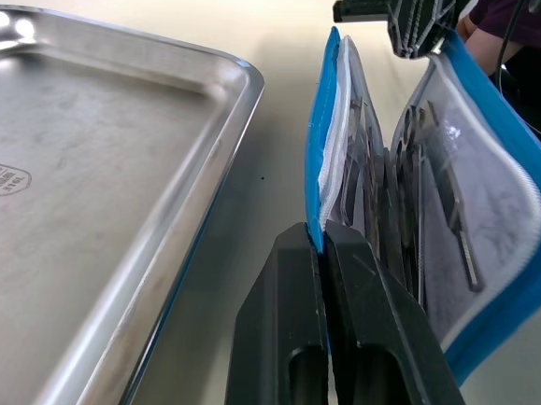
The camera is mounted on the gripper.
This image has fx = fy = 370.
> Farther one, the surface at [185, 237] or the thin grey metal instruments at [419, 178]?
The thin grey metal instruments at [419, 178].
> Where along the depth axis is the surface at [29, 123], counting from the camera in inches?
8.1 inches.
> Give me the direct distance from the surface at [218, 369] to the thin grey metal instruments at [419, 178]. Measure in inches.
4.5 inches.
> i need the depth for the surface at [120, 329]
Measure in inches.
4.1 inches.
